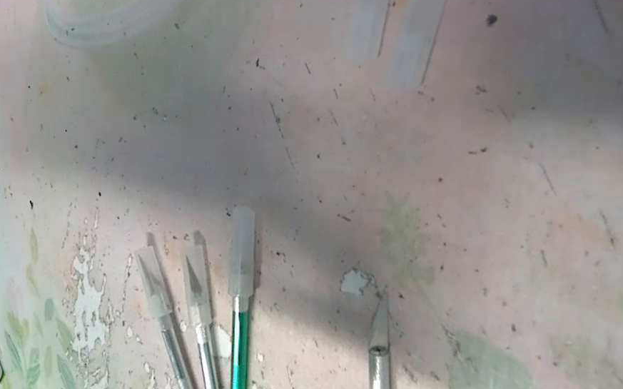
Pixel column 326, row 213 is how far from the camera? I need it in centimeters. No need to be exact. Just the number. 21
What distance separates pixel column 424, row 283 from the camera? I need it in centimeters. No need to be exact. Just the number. 19
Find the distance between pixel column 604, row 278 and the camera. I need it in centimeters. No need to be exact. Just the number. 15
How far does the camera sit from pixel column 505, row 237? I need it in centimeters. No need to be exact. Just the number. 17
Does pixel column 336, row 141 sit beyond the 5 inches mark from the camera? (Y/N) Y
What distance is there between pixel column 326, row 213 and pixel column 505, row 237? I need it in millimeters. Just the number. 71
